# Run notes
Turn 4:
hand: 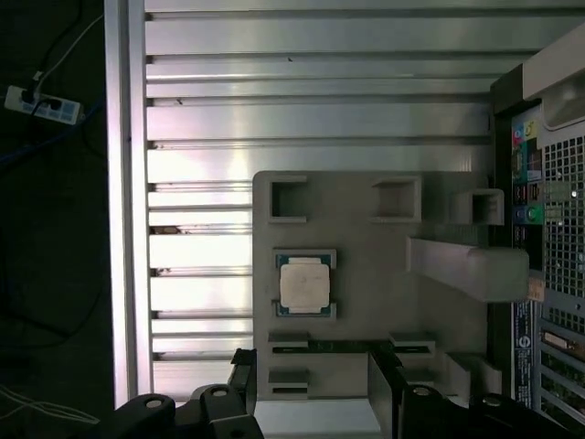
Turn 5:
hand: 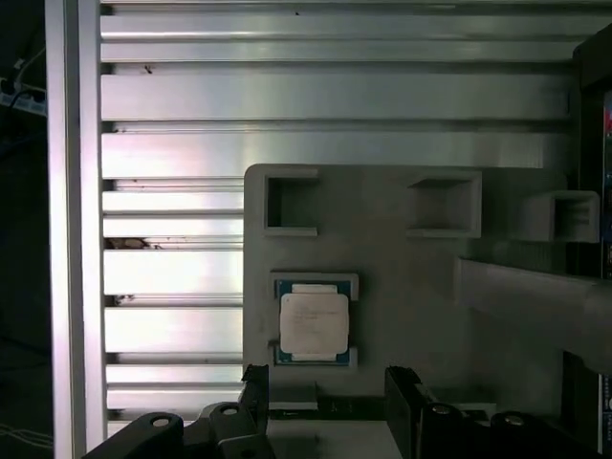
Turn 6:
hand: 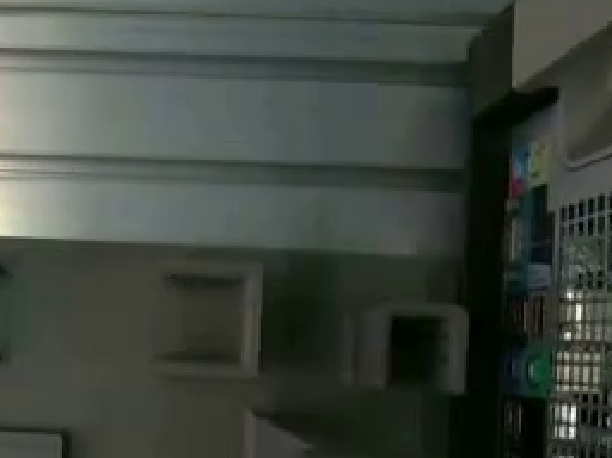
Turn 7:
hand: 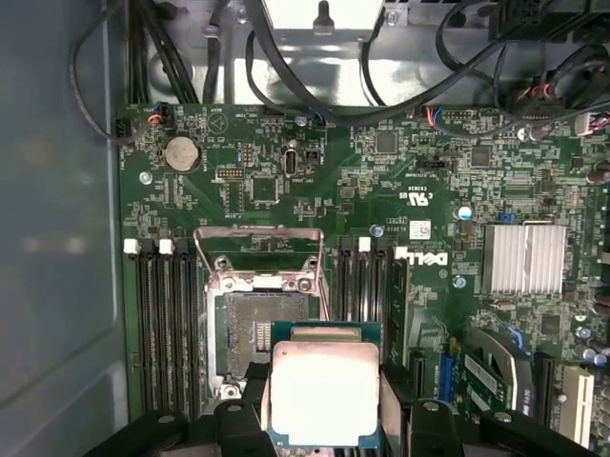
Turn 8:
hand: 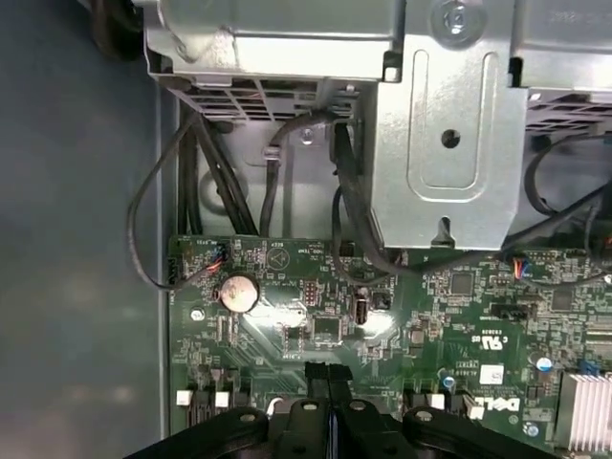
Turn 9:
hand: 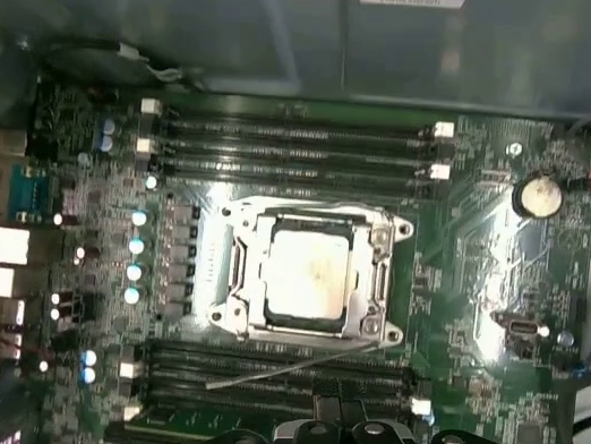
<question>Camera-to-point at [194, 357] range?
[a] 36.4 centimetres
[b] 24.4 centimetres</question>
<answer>b</answer>
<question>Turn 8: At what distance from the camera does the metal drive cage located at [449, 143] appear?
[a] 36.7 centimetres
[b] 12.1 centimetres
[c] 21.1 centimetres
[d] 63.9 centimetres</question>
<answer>b</answer>
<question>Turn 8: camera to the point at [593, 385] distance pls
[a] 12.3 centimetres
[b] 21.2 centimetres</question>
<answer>b</answer>
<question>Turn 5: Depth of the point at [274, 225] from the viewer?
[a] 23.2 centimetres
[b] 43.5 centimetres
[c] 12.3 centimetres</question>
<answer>a</answer>
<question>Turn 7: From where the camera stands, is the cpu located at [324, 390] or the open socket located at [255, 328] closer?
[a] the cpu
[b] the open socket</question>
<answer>a</answer>
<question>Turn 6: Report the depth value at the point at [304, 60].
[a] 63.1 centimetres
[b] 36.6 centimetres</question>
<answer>b</answer>
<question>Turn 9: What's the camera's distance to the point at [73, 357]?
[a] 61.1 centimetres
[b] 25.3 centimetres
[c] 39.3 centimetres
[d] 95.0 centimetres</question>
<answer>b</answer>
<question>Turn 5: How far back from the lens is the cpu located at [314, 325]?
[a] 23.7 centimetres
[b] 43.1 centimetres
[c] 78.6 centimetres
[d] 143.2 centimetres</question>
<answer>a</answer>
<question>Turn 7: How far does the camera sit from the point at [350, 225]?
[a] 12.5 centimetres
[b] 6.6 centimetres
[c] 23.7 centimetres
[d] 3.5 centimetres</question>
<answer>c</answer>
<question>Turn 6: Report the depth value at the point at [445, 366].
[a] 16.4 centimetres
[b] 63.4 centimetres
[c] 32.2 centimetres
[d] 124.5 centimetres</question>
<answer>c</answer>
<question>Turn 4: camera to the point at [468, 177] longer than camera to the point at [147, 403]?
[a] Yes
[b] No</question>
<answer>a</answer>
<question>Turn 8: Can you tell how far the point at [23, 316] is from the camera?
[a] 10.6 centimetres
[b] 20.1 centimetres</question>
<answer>a</answer>
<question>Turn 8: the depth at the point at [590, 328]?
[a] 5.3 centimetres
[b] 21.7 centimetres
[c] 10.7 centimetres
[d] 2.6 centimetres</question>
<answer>b</answer>
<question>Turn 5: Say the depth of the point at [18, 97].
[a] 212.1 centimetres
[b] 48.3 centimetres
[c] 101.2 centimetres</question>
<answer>c</answer>
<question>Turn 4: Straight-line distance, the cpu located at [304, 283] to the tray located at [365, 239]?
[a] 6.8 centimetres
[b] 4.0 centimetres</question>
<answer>a</answer>
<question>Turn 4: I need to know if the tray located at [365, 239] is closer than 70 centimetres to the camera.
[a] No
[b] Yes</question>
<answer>b</answer>
